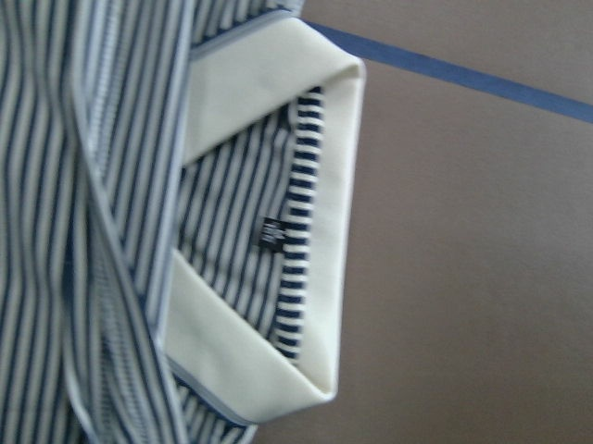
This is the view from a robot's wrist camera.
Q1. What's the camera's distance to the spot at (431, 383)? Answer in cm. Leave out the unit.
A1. 22.9

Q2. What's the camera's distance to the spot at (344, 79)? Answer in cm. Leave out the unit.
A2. 19.9

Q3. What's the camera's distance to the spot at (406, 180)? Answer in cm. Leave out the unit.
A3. 22.1

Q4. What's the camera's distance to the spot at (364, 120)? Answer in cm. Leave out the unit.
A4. 21.4

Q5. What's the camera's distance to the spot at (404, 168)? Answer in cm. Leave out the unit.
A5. 22.1

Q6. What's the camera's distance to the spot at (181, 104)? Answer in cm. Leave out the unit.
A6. 18.2

